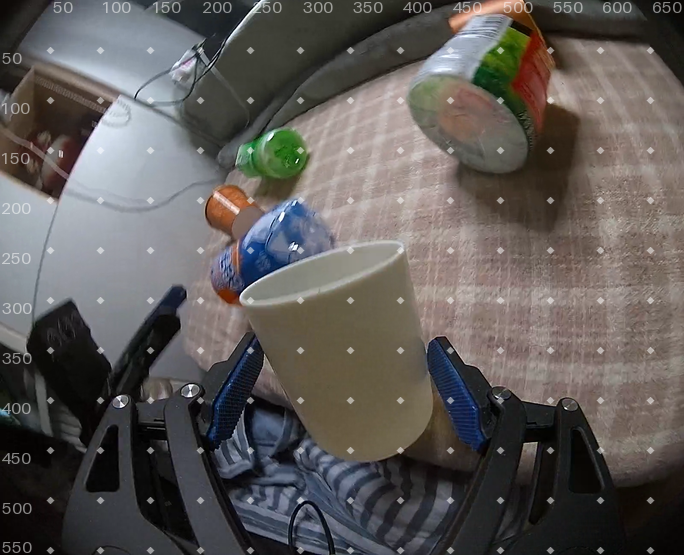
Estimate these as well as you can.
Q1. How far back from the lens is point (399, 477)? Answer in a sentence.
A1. The distance between the lens and point (399, 477) is 0.152 m.

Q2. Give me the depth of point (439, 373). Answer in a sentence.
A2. From the viewpoint of this photo, point (439, 373) is 0.098 m away.

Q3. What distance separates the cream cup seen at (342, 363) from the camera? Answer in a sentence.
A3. Along the camera's viewing axis, the cream cup seen at (342, 363) is 0.085 m out.

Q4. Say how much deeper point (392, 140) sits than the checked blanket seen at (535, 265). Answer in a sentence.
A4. Along the optical axis, point (392, 140) is offset behind the checked blanket seen at (535, 265) by 0.109 m.

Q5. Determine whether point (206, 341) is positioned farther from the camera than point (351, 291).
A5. Yes.

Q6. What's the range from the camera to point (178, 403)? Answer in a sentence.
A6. Relative to the camera, point (178, 403) sits at a depth of 0.064 m.

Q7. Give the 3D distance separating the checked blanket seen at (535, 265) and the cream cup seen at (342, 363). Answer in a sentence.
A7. distance from the checked blanket seen at (535, 265) to the cream cup seen at (342, 363) is roughly 0.114 m

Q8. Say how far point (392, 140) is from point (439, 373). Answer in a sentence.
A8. Measured in 3D, the distance from point (392, 140) to point (439, 373) is 0.208 m.

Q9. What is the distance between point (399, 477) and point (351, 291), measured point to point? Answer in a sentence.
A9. Between point (399, 477) and point (351, 291), the distance is 0.173 m.

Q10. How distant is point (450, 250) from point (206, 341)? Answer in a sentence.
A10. A straight line from point (206, 341) to point (450, 250) would be 0.365 m long.

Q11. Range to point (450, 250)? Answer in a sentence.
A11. Point (450, 250) has a depth from the camera of 0.155 m.

